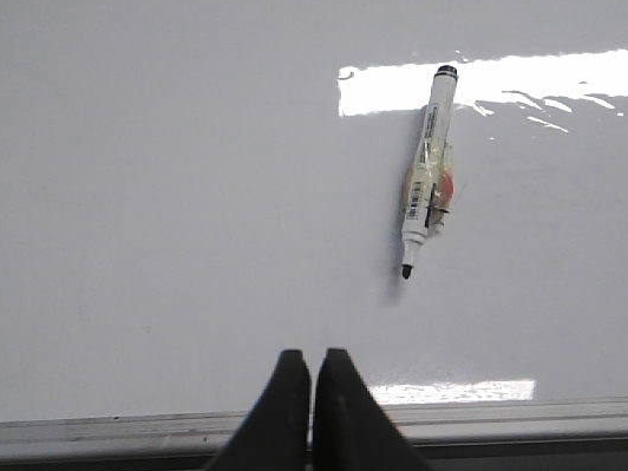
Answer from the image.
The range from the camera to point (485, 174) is 36.7 cm.
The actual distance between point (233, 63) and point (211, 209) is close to 10.3 cm.
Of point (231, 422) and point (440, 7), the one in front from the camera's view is point (231, 422).
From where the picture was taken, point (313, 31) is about 39.2 cm away.
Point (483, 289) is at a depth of 34.4 cm.
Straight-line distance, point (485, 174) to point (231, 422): 21.2 cm.
